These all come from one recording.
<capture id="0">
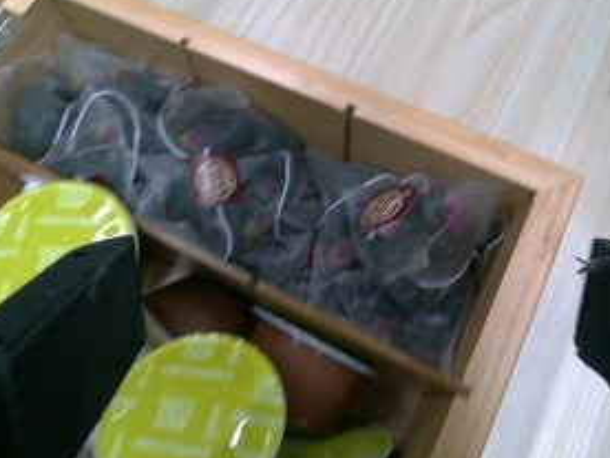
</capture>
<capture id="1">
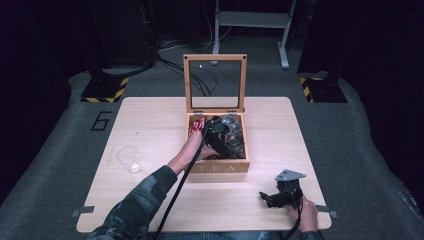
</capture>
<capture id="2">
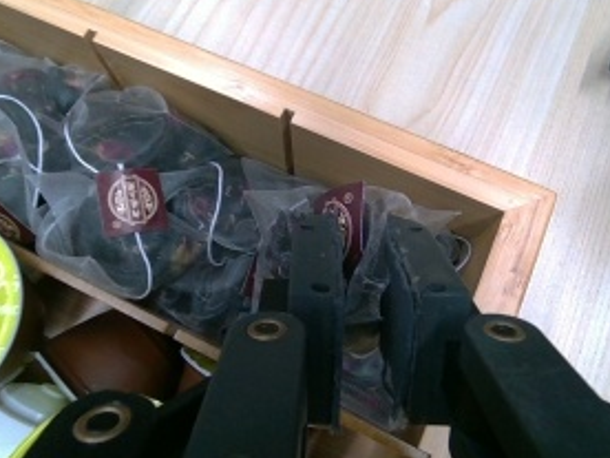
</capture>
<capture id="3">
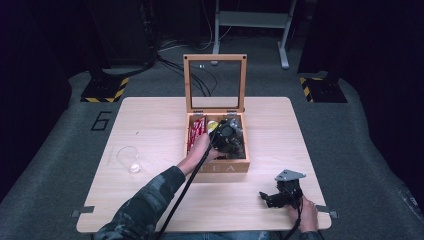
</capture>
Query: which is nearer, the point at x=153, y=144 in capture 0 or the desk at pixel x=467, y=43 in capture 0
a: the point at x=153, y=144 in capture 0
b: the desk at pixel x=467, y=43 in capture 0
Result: a: the point at x=153, y=144 in capture 0
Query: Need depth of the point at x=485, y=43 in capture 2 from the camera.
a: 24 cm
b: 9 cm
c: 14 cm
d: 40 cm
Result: a: 24 cm
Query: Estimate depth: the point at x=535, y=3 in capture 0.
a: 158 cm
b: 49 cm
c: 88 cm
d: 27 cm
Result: d: 27 cm
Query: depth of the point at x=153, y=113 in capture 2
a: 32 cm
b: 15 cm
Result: b: 15 cm
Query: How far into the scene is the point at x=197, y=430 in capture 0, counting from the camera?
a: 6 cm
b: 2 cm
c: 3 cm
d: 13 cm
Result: d: 13 cm
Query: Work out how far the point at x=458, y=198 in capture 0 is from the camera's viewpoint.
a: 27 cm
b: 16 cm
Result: b: 16 cm
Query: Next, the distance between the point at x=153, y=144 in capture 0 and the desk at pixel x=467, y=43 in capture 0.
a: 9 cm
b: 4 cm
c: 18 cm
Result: c: 18 cm
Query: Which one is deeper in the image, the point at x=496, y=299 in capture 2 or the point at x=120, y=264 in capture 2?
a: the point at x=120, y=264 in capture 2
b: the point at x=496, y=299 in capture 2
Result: a: the point at x=120, y=264 in capture 2
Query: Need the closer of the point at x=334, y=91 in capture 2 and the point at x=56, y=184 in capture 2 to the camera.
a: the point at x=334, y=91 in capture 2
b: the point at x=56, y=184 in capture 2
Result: b: the point at x=56, y=184 in capture 2
